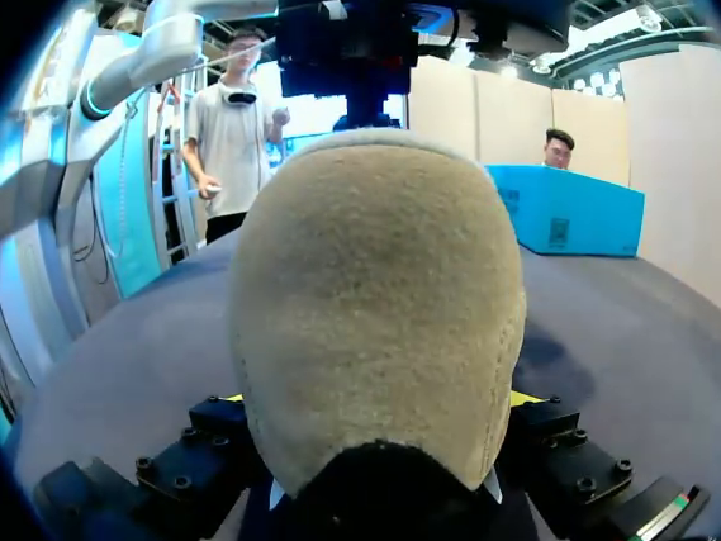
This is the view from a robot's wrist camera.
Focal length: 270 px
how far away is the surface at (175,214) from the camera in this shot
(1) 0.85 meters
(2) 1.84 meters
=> (2)
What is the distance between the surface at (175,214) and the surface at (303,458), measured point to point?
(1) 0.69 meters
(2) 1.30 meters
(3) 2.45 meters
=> (3)
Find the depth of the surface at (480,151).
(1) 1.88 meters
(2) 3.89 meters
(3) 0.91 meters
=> (1)
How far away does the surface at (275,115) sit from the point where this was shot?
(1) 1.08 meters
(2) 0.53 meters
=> (1)
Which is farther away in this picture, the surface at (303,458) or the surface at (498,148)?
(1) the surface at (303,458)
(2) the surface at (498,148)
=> (2)
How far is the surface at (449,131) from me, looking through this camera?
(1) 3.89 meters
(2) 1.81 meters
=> (2)
